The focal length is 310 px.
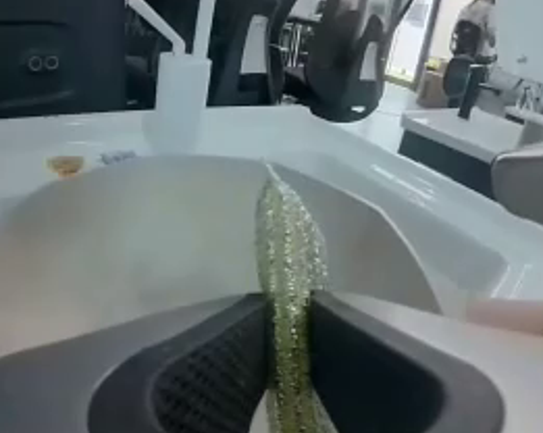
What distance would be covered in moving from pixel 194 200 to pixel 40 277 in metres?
0.157

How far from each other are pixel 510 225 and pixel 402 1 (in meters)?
1.171

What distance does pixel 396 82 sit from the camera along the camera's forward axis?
15.124 ft

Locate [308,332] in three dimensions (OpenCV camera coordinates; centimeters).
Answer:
(1.2, 3.9, 10.6)

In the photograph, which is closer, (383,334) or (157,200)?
(383,334)

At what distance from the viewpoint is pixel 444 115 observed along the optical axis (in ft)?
2.763

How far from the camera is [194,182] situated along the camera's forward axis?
0.320m

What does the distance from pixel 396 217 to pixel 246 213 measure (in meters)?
0.166

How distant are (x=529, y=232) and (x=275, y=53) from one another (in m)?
0.801

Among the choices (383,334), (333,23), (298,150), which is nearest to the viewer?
(383,334)

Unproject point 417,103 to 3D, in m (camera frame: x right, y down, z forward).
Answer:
(1.998, -1.493, 3.805)

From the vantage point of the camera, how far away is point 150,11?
231 mm

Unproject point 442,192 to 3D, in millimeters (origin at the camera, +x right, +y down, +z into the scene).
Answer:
(206, -23, 350)

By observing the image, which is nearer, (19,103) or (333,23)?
(19,103)

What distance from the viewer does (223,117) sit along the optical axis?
17.02 inches

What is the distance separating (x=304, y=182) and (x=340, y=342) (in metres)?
0.229

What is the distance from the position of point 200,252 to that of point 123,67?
42.4cm

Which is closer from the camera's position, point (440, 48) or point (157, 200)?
point (157, 200)

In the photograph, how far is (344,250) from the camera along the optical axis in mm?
276

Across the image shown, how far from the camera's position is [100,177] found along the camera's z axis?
0.273m

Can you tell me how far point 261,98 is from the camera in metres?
0.836

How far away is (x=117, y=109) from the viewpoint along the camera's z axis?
1.752 ft

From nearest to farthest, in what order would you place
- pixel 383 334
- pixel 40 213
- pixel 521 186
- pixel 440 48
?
pixel 383 334
pixel 521 186
pixel 40 213
pixel 440 48
